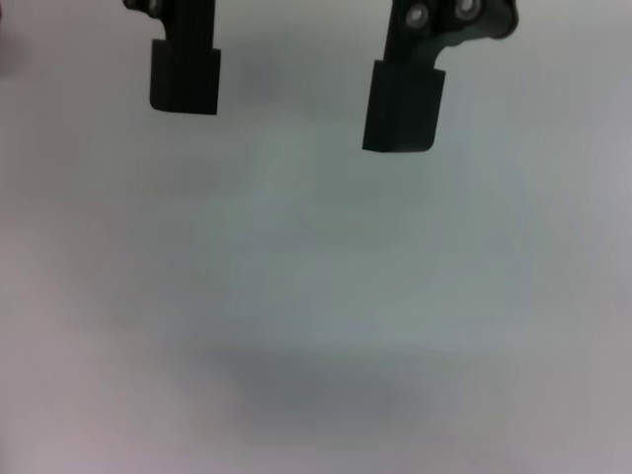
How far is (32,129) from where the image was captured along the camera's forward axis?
0.25m

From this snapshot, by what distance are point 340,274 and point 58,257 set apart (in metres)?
0.11

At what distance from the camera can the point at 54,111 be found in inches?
9.87

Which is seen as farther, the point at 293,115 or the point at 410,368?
the point at 293,115

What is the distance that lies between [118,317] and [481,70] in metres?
0.17

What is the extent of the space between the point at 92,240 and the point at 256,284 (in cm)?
6.6

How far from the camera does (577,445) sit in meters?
0.19

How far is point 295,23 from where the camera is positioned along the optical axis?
9.92 inches

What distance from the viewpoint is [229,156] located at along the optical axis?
0.23m

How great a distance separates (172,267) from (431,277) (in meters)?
0.09

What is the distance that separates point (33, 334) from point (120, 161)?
0.238 feet

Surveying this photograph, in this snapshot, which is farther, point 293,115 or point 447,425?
point 293,115

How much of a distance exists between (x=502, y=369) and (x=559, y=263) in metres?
0.04

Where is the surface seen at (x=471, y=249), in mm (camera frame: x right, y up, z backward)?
(57, -3, -211)

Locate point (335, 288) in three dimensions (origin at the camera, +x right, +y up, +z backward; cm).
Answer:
(0.9, -1.7, -21.1)

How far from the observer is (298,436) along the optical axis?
19.6 centimetres

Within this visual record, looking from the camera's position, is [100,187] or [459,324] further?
[100,187]

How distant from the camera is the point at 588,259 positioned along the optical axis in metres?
0.20

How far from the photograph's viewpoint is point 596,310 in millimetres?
199

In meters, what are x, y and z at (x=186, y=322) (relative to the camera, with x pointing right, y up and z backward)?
(-0.044, -0.029, -0.214)

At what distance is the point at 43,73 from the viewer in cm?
25.8
